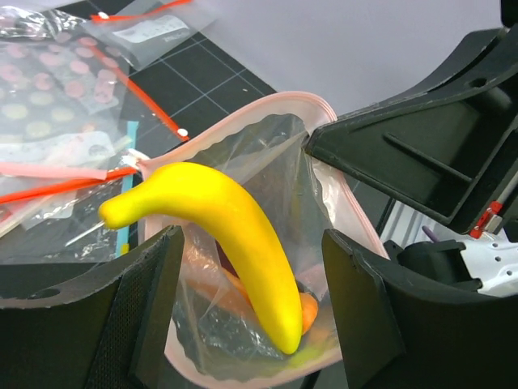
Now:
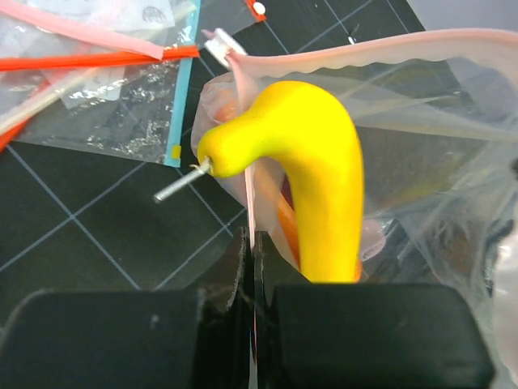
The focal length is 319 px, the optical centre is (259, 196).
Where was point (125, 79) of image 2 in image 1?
[76, 199]
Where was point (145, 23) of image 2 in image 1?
[91, 157]
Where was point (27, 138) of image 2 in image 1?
out of view
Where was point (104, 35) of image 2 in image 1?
[57, 170]
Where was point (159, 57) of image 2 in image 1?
[103, 178]
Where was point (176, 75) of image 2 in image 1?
[119, 190]
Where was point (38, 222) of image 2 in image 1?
out of view
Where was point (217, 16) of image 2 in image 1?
[150, 143]
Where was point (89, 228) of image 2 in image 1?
hidden
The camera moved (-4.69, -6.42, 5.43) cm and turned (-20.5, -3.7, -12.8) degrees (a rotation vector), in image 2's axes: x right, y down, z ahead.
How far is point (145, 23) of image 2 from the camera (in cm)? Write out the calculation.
In image 1: (91, 157)
Lens distortion: small
With the camera's turn undone = (91, 157) rotated by (20.5, 3.7, 12.8) degrees = (123, -6)
Shift in y = -6 - 23 = -29 px
Pixels from centre = -6 - 196 = -202 px
Depth = (focal length * move down - pixels from centre * move ahead) / shift = (319 * (-6.42) - (-202) * 5.43) / (-29) = (-2047.98 - (-1096.86)) / (-29) = -951.12 / (-29) = 32.8 cm
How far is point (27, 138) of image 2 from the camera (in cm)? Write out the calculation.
In image 1: out of view, so can't triangulate
Estimated depth ~ 29.7 cm
